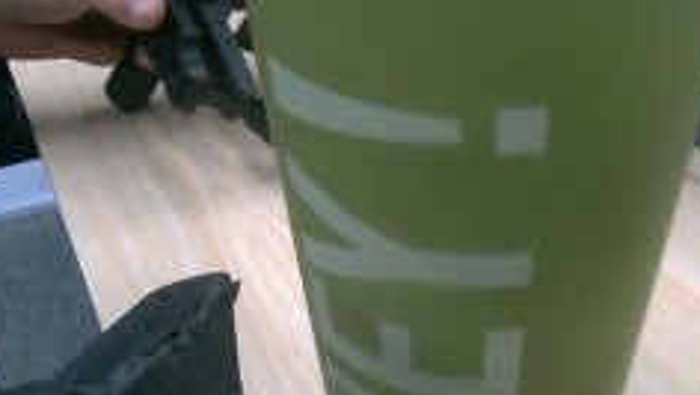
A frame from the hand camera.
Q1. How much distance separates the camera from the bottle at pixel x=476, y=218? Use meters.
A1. approximately 0.090 m

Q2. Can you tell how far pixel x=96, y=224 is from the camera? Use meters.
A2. approximately 0.292 m

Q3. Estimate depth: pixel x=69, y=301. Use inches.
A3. approximately 42.5 in

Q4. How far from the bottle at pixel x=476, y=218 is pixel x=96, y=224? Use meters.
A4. approximately 0.238 m

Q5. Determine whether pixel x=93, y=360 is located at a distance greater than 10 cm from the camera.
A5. no

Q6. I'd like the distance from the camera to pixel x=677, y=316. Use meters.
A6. approximately 0.215 m

